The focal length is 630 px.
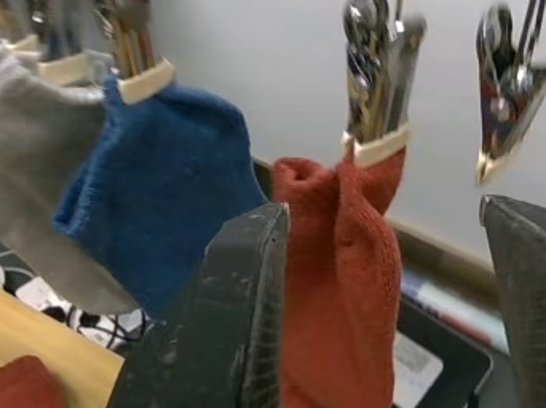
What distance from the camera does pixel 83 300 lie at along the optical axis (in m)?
0.420

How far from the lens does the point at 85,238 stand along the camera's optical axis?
32.0 cm

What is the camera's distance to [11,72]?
287 millimetres

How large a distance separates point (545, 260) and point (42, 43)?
0.880 feet

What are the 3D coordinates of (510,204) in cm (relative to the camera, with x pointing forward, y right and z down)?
(9.5, 3.7, 0.0)

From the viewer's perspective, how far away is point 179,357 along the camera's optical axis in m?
0.068

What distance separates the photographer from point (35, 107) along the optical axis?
0.300 meters

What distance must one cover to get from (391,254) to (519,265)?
152 millimetres

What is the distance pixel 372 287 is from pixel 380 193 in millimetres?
37

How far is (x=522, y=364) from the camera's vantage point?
8.8 cm

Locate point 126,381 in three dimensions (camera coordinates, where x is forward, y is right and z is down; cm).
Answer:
(6.8, -1.5, 1.8)

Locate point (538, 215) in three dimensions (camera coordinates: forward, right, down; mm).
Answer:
(86, 38, 2)

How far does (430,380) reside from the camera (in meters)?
1.051

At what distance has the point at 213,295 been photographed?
0.075 meters

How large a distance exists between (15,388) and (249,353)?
35.6cm

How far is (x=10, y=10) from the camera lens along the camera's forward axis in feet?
0.929

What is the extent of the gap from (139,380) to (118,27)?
8.59 inches
